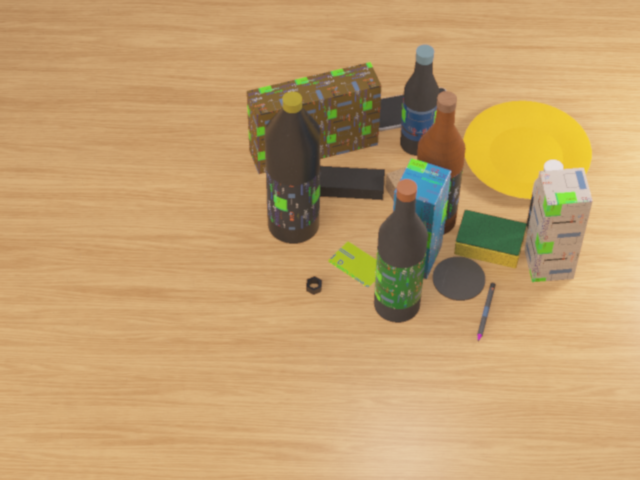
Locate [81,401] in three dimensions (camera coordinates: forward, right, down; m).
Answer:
(2.332, -0.369, 0.250)

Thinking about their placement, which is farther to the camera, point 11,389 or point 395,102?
point 395,102

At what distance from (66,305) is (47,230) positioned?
159mm

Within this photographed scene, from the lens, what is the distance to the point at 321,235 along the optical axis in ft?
8.298

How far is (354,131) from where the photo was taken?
2.598 meters

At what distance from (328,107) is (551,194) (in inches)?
16.80

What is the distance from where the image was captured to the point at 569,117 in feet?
8.739

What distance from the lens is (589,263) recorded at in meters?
2.498

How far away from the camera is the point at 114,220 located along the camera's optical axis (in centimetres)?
254.5

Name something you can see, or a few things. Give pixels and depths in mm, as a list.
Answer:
- pen (486,310): 2429 mm
- block (352,182): 2562 mm

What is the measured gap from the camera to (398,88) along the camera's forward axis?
2731 millimetres

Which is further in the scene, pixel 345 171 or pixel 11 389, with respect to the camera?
pixel 345 171

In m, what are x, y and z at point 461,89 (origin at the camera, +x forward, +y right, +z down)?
(2.730, 0.256, -0.272)

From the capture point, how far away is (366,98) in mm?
2539

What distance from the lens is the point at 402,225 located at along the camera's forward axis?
7.386 feet

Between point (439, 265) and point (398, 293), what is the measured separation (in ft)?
0.511

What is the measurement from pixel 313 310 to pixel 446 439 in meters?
0.312

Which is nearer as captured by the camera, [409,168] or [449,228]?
[409,168]
